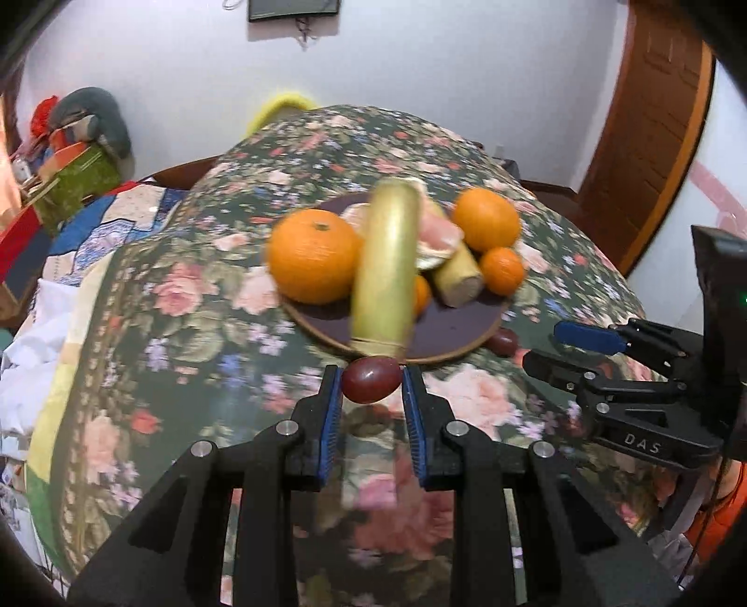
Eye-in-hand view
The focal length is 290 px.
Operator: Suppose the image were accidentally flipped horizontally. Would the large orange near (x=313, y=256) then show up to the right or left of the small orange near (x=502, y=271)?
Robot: right
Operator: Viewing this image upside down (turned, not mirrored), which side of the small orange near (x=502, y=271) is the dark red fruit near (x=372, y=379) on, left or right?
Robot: right
